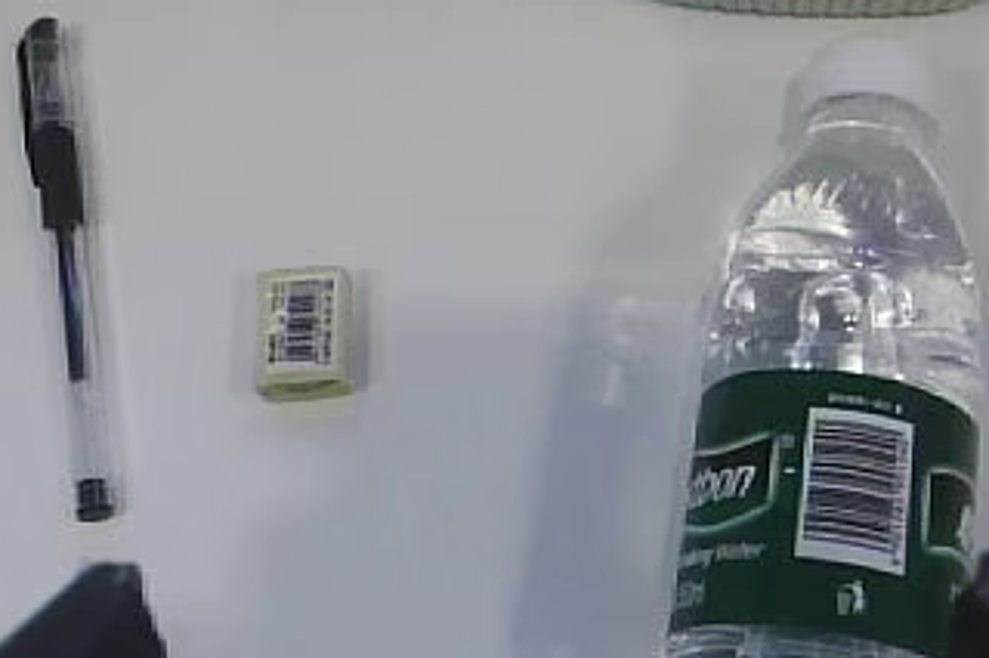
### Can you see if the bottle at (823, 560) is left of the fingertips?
no

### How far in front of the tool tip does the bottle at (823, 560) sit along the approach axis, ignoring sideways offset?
approx. 140 mm

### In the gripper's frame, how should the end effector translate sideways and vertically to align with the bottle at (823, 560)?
right by 55 mm, down by 94 mm

